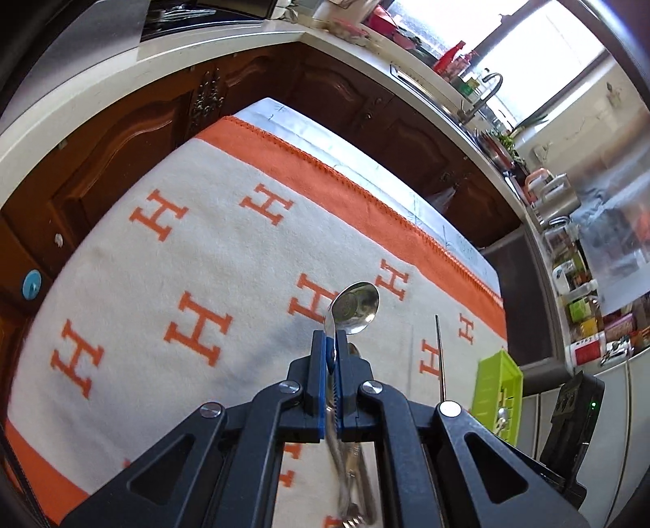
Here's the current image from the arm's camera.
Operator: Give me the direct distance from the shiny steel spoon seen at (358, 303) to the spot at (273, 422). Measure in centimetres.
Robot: approx. 13.1 cm
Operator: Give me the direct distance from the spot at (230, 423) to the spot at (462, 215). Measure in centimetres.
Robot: approx. 107.8 cm
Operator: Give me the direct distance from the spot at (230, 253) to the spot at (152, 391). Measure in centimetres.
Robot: approx. 13.6 cm
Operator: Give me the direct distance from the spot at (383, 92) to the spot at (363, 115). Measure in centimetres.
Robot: approx. 10.8 cm
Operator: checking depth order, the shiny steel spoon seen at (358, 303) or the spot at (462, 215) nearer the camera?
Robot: the shiny steel spoon seen at (358, 303)
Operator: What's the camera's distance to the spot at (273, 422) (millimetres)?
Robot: approx. 62 mm
